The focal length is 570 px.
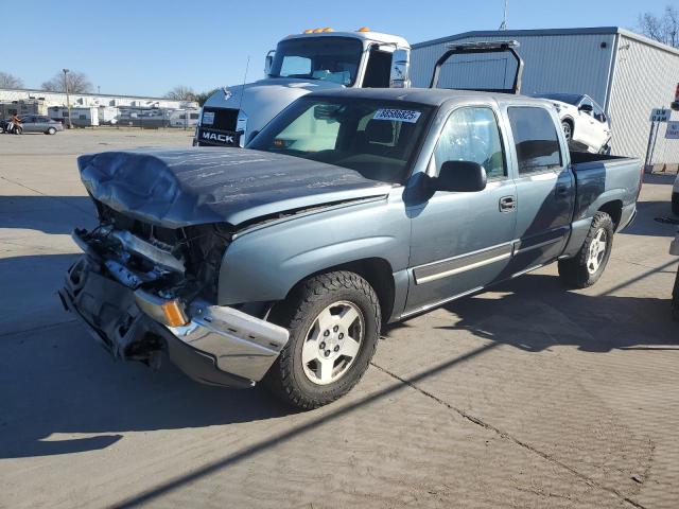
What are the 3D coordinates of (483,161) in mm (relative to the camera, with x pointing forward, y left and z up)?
(4309, -1085, 701)

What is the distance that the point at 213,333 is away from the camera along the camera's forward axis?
110 inches

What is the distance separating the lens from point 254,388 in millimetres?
3668

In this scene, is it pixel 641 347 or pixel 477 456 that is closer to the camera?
pixel 477 456

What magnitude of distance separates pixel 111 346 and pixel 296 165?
1567 millimetres

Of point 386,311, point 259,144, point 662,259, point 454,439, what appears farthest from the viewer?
point 662,259

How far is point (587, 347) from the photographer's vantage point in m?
4.60

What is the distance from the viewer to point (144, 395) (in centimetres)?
351

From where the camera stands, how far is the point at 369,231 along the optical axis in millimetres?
3379

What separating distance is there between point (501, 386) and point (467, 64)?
21.1m

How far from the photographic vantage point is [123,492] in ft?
8.70

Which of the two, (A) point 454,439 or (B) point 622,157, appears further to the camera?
(B) point 622,157

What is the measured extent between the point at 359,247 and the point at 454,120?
53.7 inches

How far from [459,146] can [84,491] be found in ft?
10.2

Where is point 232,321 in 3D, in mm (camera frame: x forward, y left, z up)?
(2822, 527, -333)

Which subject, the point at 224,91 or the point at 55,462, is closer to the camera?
the point at 55,462

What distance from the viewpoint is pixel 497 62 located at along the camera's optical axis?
21.5 meters

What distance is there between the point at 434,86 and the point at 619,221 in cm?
261

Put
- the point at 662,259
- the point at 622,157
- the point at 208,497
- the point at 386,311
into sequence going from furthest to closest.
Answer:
1. the point at 662,259
2. the point at 622,157
3. the point at 386,311
4. the point at 208,497

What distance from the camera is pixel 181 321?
2.77 m

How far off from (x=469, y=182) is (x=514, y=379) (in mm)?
1439

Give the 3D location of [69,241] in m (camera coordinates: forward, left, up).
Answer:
(7.14, 3.38, 0.17)

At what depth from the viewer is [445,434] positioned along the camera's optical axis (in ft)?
10.7
